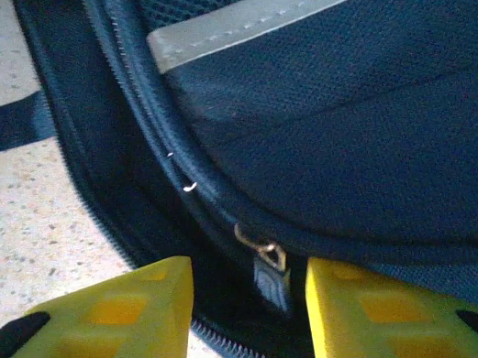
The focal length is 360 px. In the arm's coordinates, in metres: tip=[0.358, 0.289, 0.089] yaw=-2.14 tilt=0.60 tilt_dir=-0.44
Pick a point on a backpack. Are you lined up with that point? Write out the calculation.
Backpack: at (273, 94)
Going straight down, the gripper lands at: (253, 263)
Offset right in the picture ≈ 0.008 m
Offset up in the picture ≈ 0.045 m
Picture right, in the arm's axes = (cos(yaw), sin(yaw)) = (cos(-2.14), sin(-2.14)) = (-0.539, -0.842)
Picture up, in the arm's axes = (-sin(yaw), cos(yaw)) = (0.842, -0.539)
Move = offset right · picture right + offset up · picture up = 0.008 · (-0.539, -0.842) + 0.045 · (0.842, -0.539) = (0.034, -0.031) m
Target = tip + move = (0.358, 0.289) + (0.034, -0.031) = (0.392, 0.258) m
Length of the move = √(0.034² + (-0.031)²) = 0.046 m
Lined up (within 0.02 m)? 0.046 ≥ 0.02, so no
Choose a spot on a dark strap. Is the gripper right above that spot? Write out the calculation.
Dark strap: at (13, 124)
Going straight down, the gripper lands at: (253, 263)
Offset right in the picture ≈ -0.129 m
Offset up in the picture ≈ 0.057 m
Picture right, in the arm's axes = (cos(yaw), sin(yaw)) = (cos(-2.14), sin(-2.14)) = (-0.539, -0.842)
Picture up, in the arm's axes = (-sin(yaw), cos(yaw)) = (0.842, -0.539)
Move = offset right · picture right + offset up · picture up = -0.129 · (-0.539, -0.842) + 0.057 · (0.842, -0.539) = (0.118, 0.078) m
Target = tip + move = (0.358, 0.289) + (0.118, 0.078) = (0.476, 0.367) m
Length of the move = √(0.118² + 0.078²) = 0.141 m
Lined up (within 0.02 m)? 0.141 ≥ 0.02, so no
